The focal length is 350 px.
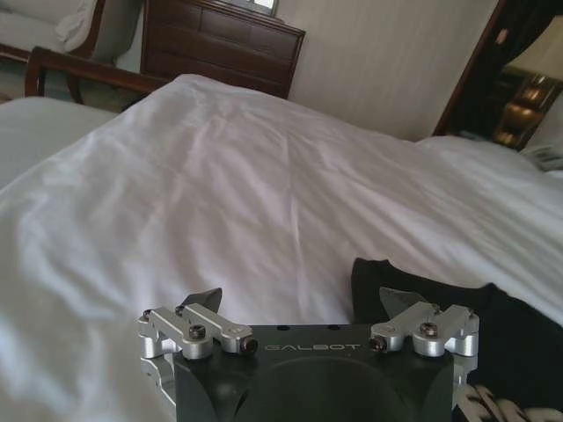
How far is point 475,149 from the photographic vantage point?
1347 millimetres

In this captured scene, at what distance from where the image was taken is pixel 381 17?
114.57 inches

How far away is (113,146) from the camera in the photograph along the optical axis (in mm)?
654

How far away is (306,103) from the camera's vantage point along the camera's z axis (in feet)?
10.58

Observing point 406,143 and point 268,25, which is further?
point 268,25

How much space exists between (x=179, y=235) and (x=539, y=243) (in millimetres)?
797

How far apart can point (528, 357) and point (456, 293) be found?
112 mm

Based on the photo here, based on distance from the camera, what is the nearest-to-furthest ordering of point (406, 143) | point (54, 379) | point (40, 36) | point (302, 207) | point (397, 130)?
point (54, 379) < point (302, 207) < point (406, 143) < point (40, 36) < point (397, 130)

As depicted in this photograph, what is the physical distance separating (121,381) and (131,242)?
0.18 metres

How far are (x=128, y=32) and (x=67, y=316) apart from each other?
2.82m

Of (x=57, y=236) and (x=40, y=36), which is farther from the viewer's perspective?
(x=40, y=36)

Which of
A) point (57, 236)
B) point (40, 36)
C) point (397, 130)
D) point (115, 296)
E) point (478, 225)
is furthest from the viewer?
point (397, 130)

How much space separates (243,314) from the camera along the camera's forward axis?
37.2 cm

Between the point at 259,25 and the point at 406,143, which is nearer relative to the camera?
the point at 406,143

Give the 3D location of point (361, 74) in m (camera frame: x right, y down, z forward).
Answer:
(0.718, -1.272, 3.128)

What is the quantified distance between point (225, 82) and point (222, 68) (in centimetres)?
10.4

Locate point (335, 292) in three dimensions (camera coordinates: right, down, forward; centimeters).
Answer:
(6.8, 9.9, 44.2)

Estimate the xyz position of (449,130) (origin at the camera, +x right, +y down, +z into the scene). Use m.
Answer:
(1.574, -0.793, 3.247)

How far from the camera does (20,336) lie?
0.28 m

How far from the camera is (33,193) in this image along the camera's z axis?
46.3 cm

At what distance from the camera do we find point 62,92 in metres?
2.44

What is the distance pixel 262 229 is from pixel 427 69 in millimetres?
3231

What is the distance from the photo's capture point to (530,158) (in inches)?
73.35
